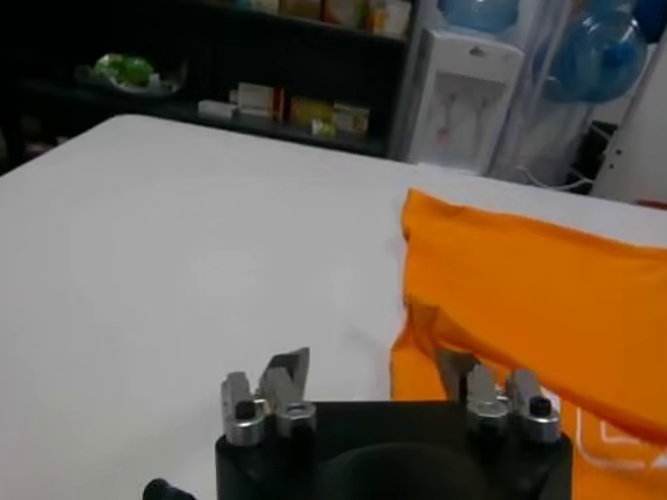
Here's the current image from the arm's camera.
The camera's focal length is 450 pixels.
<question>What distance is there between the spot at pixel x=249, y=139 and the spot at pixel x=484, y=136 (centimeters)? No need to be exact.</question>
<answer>119 centimeters</answer>
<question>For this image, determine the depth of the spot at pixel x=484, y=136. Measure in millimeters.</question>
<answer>1542 millimeters</answer>
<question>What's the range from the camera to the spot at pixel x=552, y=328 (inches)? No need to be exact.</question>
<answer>13 inches</answer>
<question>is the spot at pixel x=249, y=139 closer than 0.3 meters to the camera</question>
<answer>nope</answer>
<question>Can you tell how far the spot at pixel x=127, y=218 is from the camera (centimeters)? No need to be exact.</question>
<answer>38 centimeters</answer>
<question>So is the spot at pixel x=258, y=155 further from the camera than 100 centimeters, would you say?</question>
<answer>nope</answer>
